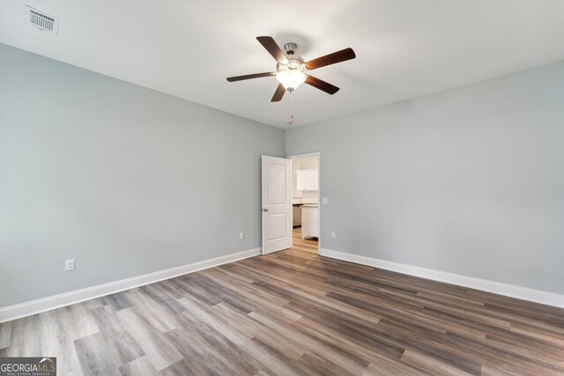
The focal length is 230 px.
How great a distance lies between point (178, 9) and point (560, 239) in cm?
465

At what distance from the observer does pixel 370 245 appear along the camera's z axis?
414cm

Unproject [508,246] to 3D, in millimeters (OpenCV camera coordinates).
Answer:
(2894, 756, 2963)

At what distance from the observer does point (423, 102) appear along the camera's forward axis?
11.9 feet

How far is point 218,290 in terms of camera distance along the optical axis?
10.2 feet

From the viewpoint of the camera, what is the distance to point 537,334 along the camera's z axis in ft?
7.06

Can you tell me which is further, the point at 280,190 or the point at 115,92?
the point at 280,190

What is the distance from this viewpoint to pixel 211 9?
6.32 ft

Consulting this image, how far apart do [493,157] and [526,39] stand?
4.50 ft

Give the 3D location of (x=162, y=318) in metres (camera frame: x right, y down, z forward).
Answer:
(-1.25, 1.36, 2.42)

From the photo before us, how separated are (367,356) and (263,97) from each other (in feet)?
11.3

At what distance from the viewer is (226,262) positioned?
4277mm

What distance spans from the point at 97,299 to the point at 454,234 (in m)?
4.81

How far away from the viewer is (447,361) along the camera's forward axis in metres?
1.80

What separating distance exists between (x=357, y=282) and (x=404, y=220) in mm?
1291

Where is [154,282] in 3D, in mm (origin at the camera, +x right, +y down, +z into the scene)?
(-1856, 1374, 3373)

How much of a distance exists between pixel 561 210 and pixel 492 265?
0.96 metres

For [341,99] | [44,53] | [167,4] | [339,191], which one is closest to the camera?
[167,4]

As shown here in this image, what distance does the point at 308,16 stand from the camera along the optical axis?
200 centimetres

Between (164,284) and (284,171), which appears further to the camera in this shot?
(284,171)

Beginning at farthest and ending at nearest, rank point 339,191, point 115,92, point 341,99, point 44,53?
point 339,191 > point 341,99 > point 115,92 > point 44,53

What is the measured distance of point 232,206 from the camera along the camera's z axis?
14.6ft

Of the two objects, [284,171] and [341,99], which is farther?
[284,171]
